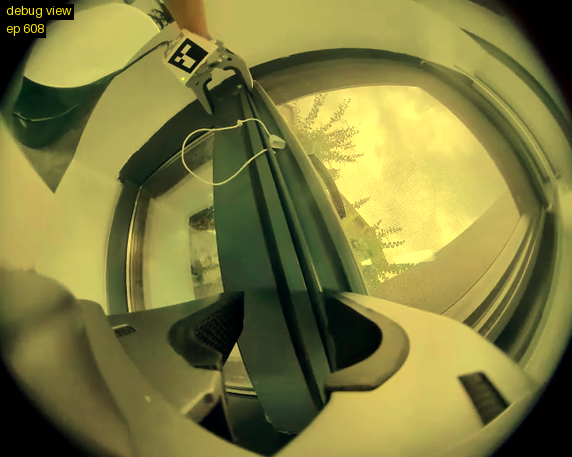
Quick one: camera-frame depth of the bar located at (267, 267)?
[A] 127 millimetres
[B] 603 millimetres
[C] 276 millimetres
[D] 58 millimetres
A
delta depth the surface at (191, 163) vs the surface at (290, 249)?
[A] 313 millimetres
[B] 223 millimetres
A
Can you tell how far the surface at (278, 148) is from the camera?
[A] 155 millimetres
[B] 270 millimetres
A
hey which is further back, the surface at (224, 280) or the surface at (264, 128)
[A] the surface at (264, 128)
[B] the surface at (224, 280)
A
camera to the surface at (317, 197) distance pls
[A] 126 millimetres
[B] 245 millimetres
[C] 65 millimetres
A
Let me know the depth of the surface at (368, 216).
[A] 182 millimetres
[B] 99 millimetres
A
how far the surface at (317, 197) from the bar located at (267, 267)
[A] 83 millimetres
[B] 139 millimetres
A
